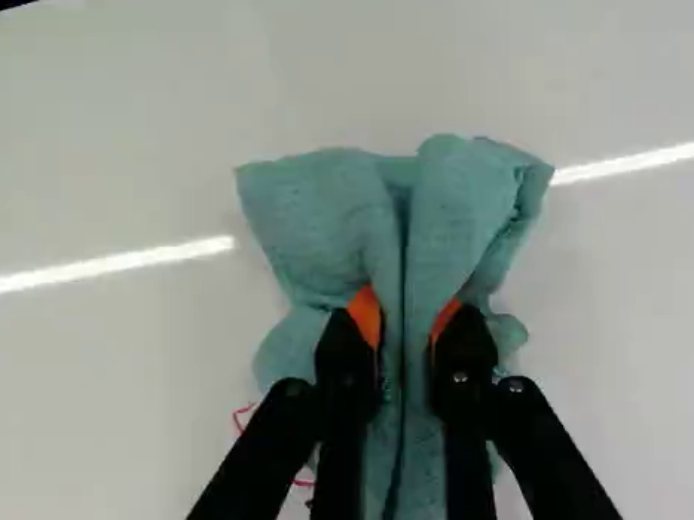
### Please determine whether point <294, 265> is closer to the camera than point <58, 67>.
yep

### Measure point <58, 67> to point <294, 265>, straight line. Give it in metres. A rough figure will do. Leave out the unit.
0.28

### Need the farther of point <159, 40> and point <275, 300> from the camera.
point <159, 40>

